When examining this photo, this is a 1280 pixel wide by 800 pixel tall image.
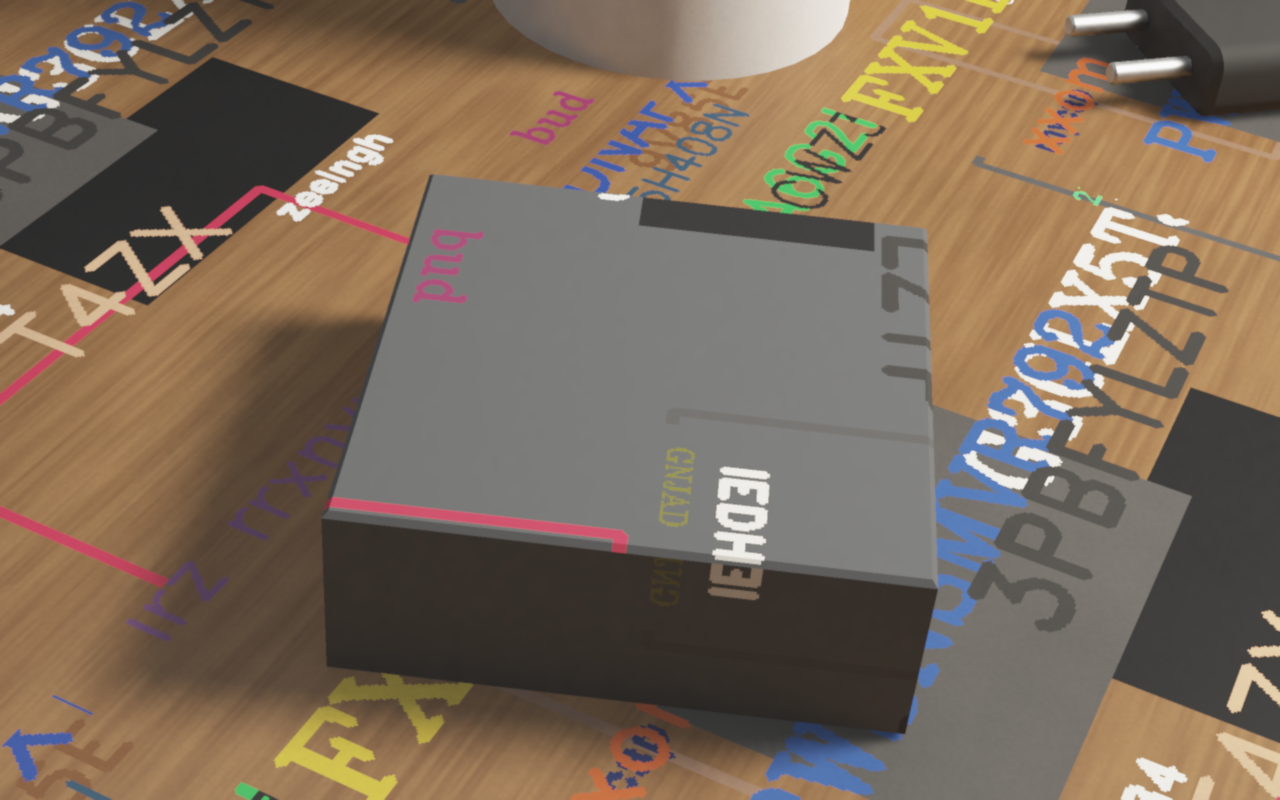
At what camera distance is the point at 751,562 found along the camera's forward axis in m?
0.258

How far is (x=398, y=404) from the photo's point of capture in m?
0.276

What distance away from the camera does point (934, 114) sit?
40.1cm

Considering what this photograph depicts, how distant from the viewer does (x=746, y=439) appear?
10.86 inches

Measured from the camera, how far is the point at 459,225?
31.0 cm

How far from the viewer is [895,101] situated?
0.404 meters

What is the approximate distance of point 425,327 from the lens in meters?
0.290

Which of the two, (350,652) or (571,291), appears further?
(571,291)

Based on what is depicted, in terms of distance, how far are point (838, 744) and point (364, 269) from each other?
0.125 m

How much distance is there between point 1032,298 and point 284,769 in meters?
0.160

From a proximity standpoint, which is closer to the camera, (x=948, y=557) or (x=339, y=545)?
(x=339, y=545)

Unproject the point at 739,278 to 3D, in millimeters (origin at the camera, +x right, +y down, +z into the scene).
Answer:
(15, -18, 304)

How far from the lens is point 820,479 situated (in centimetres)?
27.1

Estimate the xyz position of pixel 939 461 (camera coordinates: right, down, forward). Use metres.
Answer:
(0.047, 0.010, 0.320)

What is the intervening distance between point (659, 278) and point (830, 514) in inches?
2.14

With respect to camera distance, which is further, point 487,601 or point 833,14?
point 833,14

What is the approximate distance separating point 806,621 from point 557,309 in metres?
0.062
